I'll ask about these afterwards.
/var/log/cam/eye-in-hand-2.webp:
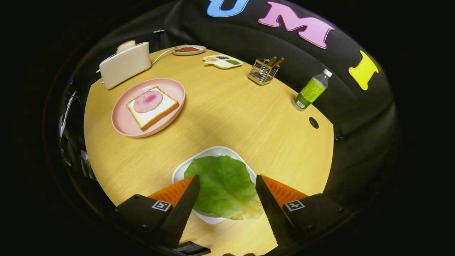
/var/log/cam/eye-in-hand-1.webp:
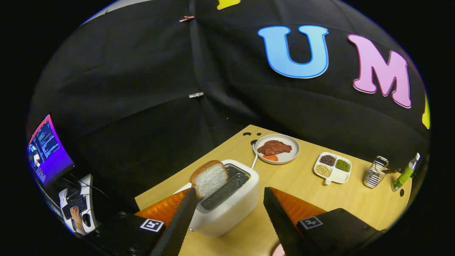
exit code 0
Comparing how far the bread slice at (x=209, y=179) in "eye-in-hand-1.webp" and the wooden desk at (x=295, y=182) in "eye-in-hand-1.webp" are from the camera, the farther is the wooden desk.
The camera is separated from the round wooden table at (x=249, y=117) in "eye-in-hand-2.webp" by 31 centimetres.
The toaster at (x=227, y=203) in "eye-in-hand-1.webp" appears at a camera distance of 23 centimetres.
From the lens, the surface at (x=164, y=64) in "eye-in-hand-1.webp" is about 69 centimetres away.
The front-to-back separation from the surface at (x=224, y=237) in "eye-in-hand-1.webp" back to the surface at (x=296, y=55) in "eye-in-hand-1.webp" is 20 centimetres.
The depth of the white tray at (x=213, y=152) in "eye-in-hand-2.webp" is 22 centimetres.
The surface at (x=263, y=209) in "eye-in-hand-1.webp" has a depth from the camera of 34 centimetres.
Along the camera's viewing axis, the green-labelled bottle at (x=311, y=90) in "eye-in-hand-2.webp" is 29 centimetres out.
